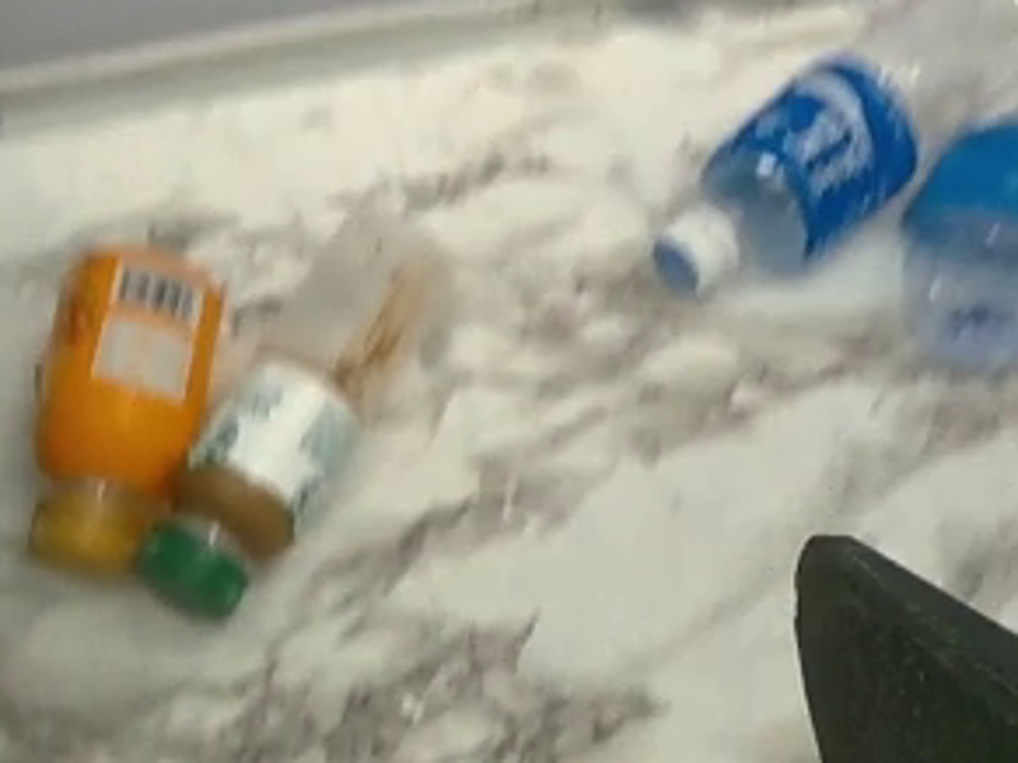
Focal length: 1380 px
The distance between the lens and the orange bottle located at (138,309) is 20.0 inches.
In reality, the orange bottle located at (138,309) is 2.3 inches wide.
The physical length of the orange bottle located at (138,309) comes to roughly 4.8 inches.
